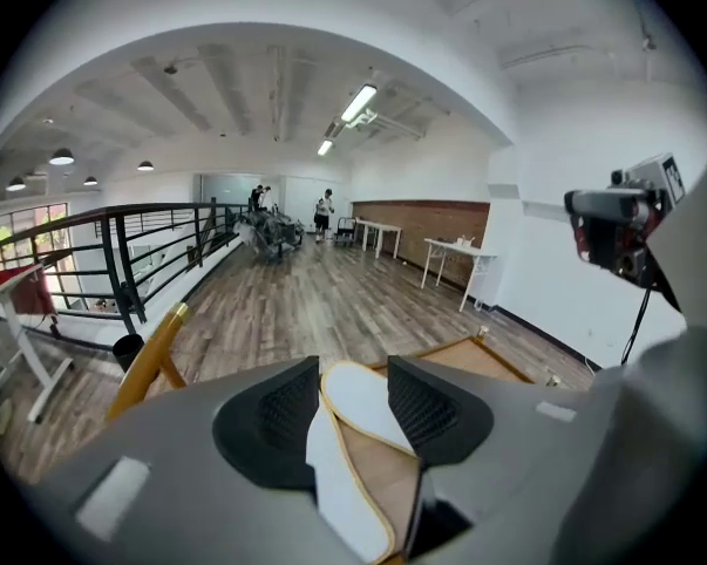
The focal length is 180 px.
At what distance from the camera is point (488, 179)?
167.4 cm

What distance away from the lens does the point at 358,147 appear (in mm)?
4573

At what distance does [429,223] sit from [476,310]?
1878 millimetres

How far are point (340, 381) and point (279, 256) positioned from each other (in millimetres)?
2933

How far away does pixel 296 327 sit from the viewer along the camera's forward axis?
1451 mm

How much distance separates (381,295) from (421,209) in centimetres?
224.1

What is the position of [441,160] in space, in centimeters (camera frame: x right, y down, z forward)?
(157.6, -217.4, 254.6)

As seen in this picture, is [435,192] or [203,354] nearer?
[203,354]

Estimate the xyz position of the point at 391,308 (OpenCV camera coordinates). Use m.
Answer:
(0.418, 0.296, 1.935)

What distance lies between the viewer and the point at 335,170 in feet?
17.658

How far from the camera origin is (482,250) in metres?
2.017

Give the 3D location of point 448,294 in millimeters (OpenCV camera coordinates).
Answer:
(1431, 196, 2476)

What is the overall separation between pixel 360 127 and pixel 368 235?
9.344ft

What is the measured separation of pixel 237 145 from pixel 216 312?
18.730 feet

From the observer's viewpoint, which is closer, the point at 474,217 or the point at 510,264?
the point at 510,264

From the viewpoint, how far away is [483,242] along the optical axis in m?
2.013

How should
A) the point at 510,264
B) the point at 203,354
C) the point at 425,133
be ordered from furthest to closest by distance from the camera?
the point at 425,133 → the point at 510,264 → the point at 203,354

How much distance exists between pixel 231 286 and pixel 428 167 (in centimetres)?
384.1

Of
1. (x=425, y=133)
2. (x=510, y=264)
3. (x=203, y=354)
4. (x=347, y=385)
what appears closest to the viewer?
(x=347, y=385)

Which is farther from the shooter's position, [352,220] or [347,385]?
[352,220]

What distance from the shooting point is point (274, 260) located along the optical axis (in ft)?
9.561

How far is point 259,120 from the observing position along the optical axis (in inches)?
134.44

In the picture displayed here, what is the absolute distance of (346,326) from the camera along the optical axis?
1.563 m
